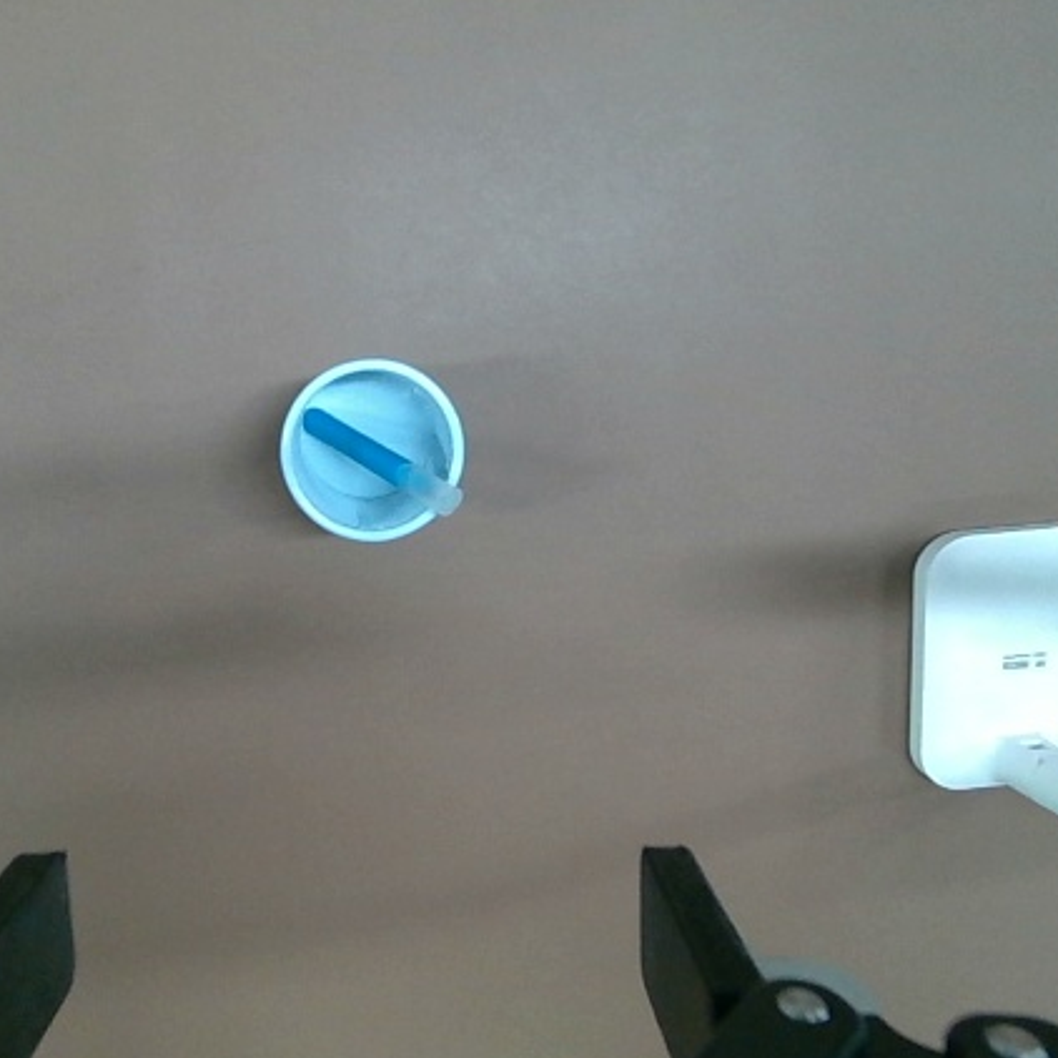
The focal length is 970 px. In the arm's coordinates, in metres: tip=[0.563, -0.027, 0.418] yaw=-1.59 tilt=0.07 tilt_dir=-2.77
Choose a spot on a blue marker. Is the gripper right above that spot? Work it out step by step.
Blue marker: at (327, 427)
Spot straight below the gripper: (375, 513)
Error right in the image ≈ -0.027 m
Error up in the image ≈ 0.042 m
Image right, in the arm's axes = (cos(yaw), sin(yaw)) = (cos(-1.59), sin(-1.59)) = (-0.019, -1.000)
Image up, in the arm's axes = (-sin(yaw), cos(yaw)) = (1.000, -0.019)
Move = error right × image right + error up × image up = -0.027 × (-0.019, -1.000) + 0.042 × (1.000, -0.019) = (0.043, 0.026) m
New position = tip + move = (0.563, -0.027) + (0.043, 0.026) = (0.606, -0.001) m
Length of the move = √(0.043² + 0.026²) = 0.050 m
Lined up (within 0.02 m)? 0.050 ≥ 0.02, so no
